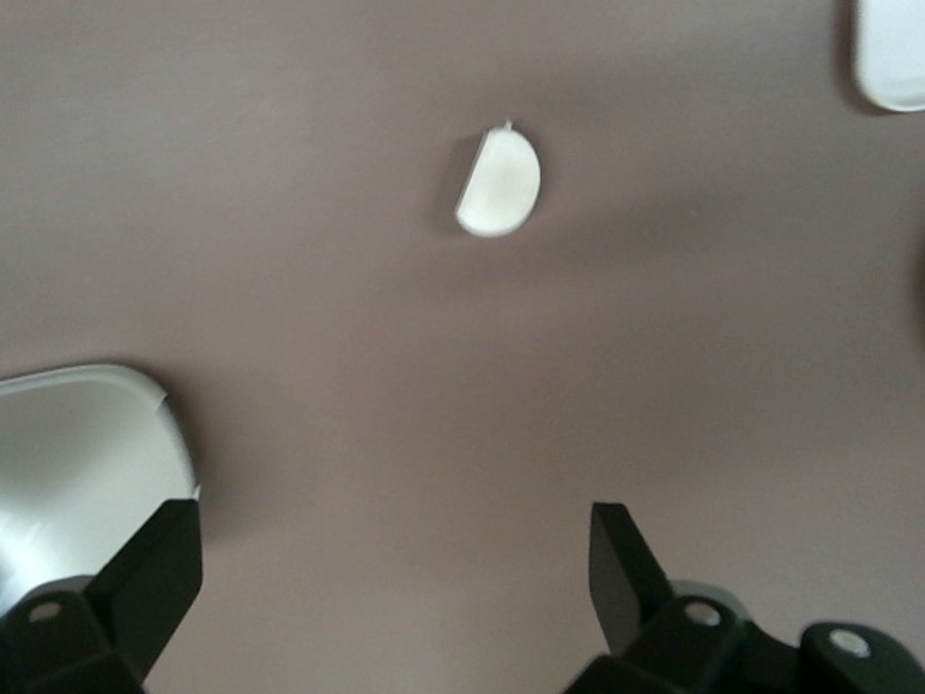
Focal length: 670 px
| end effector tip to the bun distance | 10.2 in |
